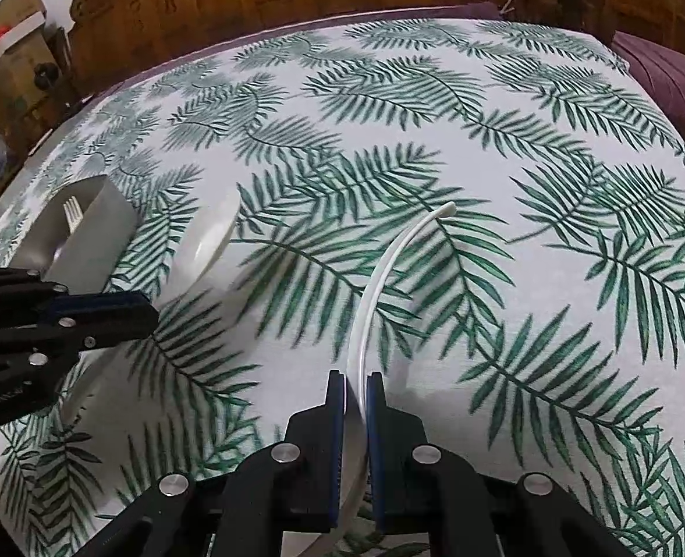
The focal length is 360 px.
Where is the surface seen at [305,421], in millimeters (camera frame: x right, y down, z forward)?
(-10, 39, 93)

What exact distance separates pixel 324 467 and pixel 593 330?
0.15 metres

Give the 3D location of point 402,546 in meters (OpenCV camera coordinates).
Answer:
(0.024, 0.111, 0.117)

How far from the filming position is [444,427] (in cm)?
14.4

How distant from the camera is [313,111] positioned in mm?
327

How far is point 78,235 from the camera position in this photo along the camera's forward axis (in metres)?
0.22

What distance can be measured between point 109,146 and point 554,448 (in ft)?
2.08

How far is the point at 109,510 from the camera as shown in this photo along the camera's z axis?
0.14 m

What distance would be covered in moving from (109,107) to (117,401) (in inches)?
30.12

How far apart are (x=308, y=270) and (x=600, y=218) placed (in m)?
0.19

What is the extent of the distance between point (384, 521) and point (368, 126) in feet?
0.96

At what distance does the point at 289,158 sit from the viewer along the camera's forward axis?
0.29 meters

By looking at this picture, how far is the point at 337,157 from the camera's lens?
0.891ft

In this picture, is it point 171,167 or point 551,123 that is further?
point 171,167

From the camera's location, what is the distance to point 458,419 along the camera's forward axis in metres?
0.14

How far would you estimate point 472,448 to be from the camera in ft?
0.44

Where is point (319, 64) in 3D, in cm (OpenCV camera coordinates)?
(-3.2, -28.2, 41.1)

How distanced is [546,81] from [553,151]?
146 mm

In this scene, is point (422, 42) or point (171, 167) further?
point (422, 42)

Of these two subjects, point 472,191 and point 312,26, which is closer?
point 472,191

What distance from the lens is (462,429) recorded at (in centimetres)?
14.1

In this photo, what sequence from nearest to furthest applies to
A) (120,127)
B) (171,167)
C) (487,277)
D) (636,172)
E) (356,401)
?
1. (356,401)
2. (487,277)
3. (636,172)
4. (171,167)
5. (120,127)

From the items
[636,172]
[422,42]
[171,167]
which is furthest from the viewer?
[422,42]
